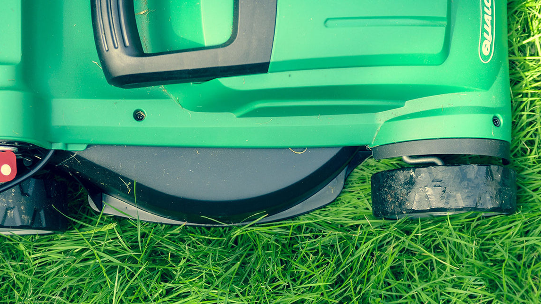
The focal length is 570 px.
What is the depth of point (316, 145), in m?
0.546
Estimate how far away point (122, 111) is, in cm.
52.7
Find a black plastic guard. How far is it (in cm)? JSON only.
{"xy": [212, 182], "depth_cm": 56.0}
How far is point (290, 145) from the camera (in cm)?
54.6
